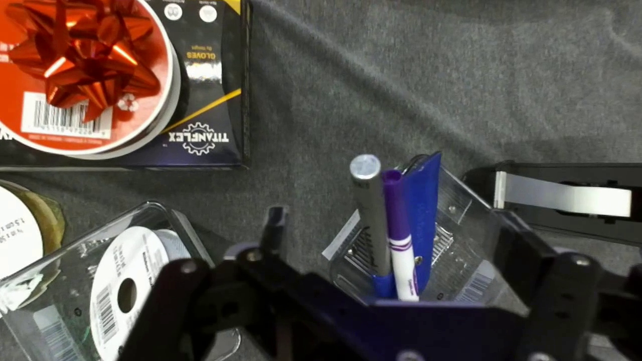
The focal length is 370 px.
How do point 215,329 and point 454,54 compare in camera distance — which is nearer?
point 215,329

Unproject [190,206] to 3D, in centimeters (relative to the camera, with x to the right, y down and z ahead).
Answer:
(-10.1, 1.9, 28.3)

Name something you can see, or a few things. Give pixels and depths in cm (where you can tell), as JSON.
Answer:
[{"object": "purple cap", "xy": [397, 220], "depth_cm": 21.4}, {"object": "black tape dispenser", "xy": [567, 198], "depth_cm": 26.2}, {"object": "clear plastic container", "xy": [461, 256]}]

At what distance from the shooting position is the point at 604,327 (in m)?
0.115

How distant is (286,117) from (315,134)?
0.027 m

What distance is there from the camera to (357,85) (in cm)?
30.7

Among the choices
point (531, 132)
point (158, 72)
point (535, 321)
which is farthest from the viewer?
point (531, 132)

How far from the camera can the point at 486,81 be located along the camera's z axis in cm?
32.3

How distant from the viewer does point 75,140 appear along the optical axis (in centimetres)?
19.4

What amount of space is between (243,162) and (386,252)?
0.353 ft

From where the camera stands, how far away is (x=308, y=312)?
0.276 ft

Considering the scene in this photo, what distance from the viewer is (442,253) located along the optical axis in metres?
0.305

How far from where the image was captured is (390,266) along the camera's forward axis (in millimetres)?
250

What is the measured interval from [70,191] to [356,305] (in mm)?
267

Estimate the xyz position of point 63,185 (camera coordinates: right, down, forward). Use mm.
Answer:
(-189, 3, 270)

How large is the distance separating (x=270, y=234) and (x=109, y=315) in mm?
159

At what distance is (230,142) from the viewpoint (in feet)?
0.764

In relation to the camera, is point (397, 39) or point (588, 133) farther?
point (588, 133)
